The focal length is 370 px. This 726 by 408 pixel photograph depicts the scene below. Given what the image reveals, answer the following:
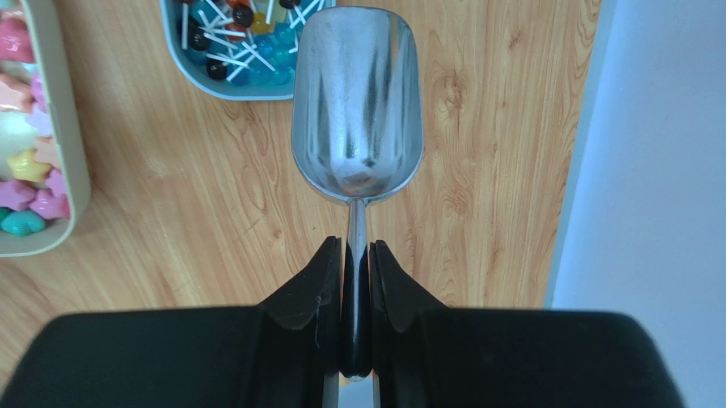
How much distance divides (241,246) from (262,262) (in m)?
0.03

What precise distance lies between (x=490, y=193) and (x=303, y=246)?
21.1cm

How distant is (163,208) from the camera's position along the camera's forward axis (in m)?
0.31

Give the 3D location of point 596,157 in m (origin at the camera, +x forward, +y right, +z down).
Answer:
(0.407, 0.267, -0.051)

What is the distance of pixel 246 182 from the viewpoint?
0.32m

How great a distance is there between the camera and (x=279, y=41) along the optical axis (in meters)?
0.26

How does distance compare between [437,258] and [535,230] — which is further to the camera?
[535,230]

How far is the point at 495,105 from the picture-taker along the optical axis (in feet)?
1.16

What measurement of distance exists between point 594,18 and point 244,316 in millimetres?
424

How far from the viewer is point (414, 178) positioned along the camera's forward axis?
364 mm

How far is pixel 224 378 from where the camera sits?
3.2cm

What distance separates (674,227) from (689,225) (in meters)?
0.01

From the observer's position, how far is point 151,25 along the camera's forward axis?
0.24m

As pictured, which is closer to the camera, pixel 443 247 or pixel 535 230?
pixel 443 247

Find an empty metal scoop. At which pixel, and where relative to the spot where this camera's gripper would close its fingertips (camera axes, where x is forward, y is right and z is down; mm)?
(358, 102), offset (-33, 1, -49)

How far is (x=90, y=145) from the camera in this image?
0.27 metres

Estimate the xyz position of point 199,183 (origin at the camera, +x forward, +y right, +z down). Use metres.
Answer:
(0.305, -0.132, -0.016)

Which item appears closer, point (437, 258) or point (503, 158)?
point (503, 158)
